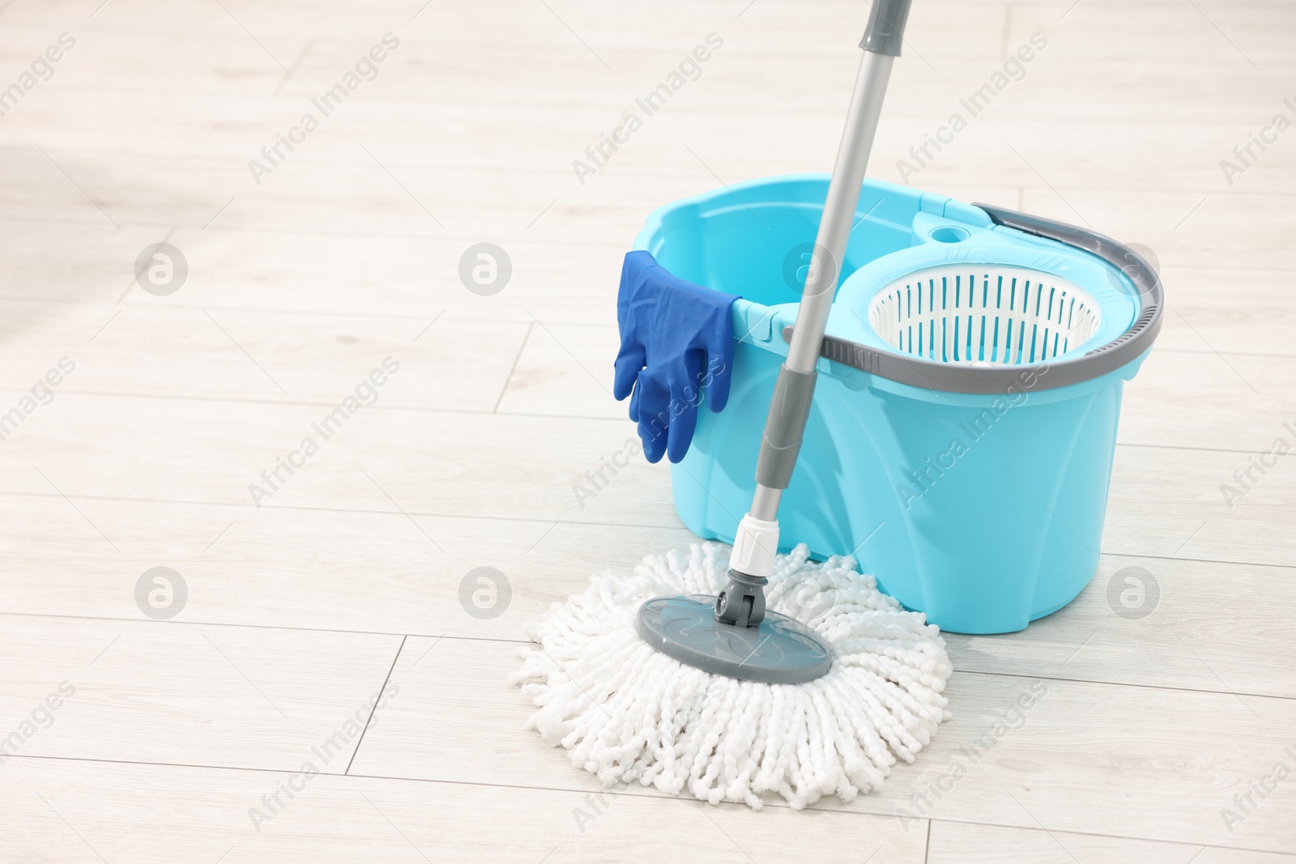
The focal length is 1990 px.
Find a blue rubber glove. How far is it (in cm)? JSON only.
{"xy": [671, 352], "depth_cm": 156.2}
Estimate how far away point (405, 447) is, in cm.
184.0
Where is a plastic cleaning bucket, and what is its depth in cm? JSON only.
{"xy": [923, 389], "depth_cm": 145.7}
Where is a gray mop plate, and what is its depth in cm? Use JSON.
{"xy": [731, 644], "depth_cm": 148.3}
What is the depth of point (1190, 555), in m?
1.668
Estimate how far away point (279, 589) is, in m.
1.659
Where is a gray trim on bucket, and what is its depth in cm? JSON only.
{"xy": [1014, 372], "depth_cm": 143.3}
